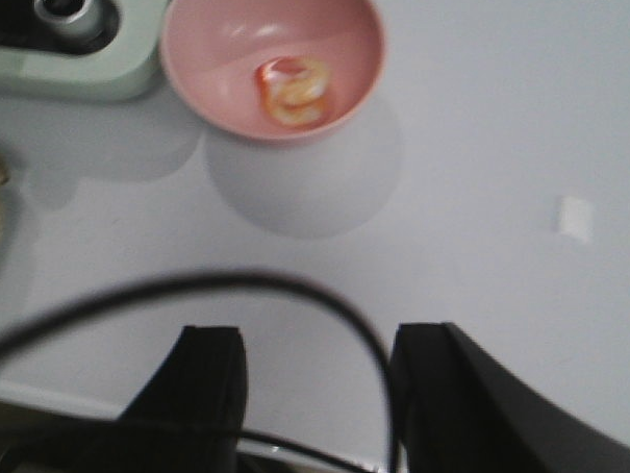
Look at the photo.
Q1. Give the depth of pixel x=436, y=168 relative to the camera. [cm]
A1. 34.6

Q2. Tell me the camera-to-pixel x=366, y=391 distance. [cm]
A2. 31.0

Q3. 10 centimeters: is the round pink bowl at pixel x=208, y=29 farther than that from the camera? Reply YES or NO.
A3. YES

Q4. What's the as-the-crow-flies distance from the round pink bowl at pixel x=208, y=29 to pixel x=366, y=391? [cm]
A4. 24.9

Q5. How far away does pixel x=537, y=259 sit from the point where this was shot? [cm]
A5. 33.0

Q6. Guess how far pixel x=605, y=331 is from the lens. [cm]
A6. 31.8

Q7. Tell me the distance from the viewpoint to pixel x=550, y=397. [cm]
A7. 30.9

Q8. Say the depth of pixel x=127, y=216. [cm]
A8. 33.7

